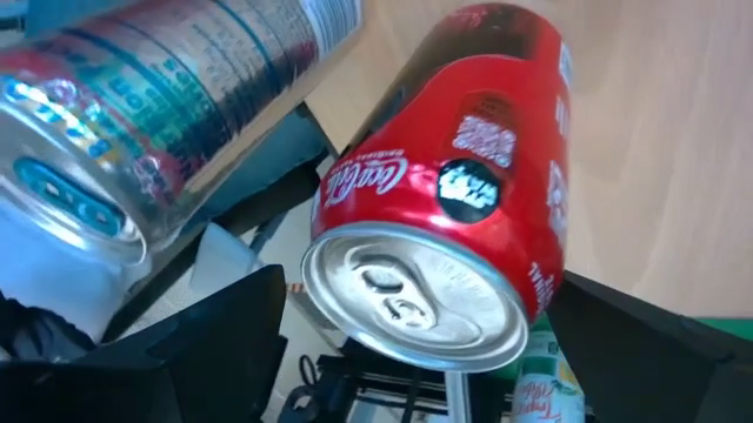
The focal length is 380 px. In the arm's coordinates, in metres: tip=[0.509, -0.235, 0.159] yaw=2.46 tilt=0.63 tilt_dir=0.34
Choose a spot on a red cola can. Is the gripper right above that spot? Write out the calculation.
Red cola can: at (435, 257)
Spot straight below the gripper: (415, 281)
Offset right in the image ≈ 0.005 m
Offset up in the image ≈ 0.029 m
Image right, in the arm's axes = (cos(yaw), sin(yaw)) = (cos(2.46), sin(2.46)) = (-0.777, 0.630)
Image up, in the arm's axes = (-sin(yaw), cos(yaw)) = (-0.630, -0.777)
Move = offset right × image right + offset up × image up = 0.005 × (-0.777, 0.630) + 0.029 × (-0.630, -0.777) = (-0.022, -0.019) m
Goal = tip + move = (0.509, -0.235) + (-0.022, -0.019) = (0.487, -0.254) m
Length of the move = √((-0.022)² + (-0.019)²) = 0.029 m
Lined up (within 0.02 m)? 0.029 ≥ 0.02, so no
